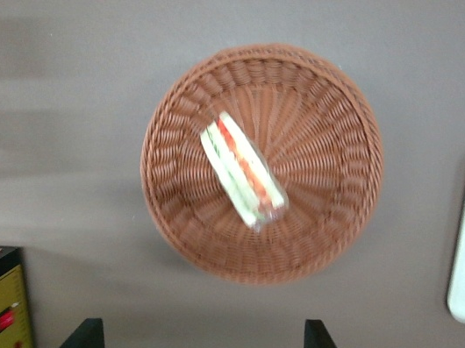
[request] Does the TCP fall short of the reddish-brown wicker basket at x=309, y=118 after 56 centimeters along its heading? True or false?
[reply] false
[request] On which side, left or right, of the fingers is the reddish-brown wicker basket?
[reply] right
[request] For pointing straight at the reddish-brown wicker basket, is the needed shift up or down in the camera frame?
[reply] up
